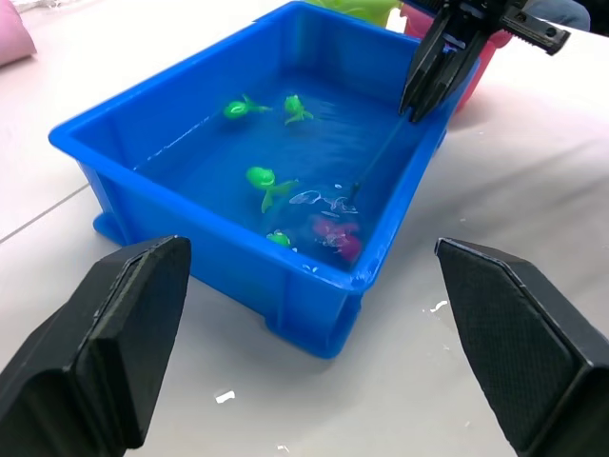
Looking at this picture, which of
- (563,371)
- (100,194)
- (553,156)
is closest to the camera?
(563,371)

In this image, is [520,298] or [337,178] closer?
[520,298]

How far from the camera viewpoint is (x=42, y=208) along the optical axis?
0.280 meters

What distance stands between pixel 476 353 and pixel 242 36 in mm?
311

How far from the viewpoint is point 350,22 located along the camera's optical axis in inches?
14.58

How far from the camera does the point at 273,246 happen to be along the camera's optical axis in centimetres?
18.0

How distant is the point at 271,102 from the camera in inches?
14.60

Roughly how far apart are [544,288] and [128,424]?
0.260 ft

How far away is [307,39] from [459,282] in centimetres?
36.7

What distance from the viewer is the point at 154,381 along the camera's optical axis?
7.4 cm

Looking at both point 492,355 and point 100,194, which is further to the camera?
point 100,194

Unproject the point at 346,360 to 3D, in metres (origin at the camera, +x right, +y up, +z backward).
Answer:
(0.028, -0.080, -0.229)

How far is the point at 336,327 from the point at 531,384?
16.3 cm

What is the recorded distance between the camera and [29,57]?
441mm

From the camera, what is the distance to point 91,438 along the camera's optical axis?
0.061 meters

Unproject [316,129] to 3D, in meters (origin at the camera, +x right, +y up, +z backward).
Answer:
(0.015, 0.095, -0.355)

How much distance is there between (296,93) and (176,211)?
0.248 meters

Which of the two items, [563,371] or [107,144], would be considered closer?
[563,371]

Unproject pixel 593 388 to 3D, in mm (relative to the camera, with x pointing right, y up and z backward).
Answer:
(45, -24, -56)

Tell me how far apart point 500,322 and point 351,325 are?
0.158 meters

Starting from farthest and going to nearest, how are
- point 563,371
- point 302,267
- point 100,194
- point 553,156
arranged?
1. point 553,156
2. point 100,194
3. point 302,267
4. point 563,371

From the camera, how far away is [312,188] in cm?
29.5

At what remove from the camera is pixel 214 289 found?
0.819ft
